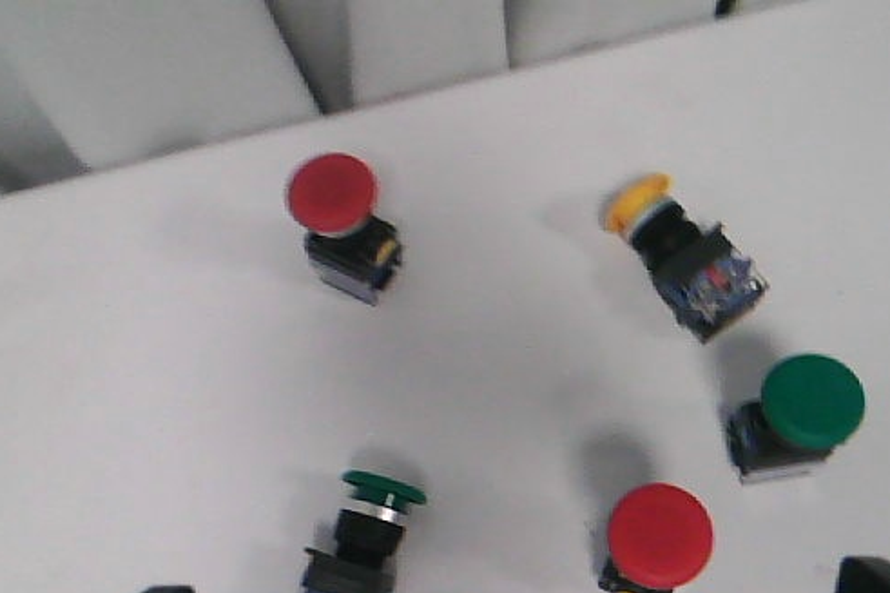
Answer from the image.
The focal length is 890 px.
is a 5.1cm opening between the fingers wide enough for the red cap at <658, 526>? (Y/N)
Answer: Y
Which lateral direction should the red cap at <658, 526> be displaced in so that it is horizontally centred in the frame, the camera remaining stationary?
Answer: Left
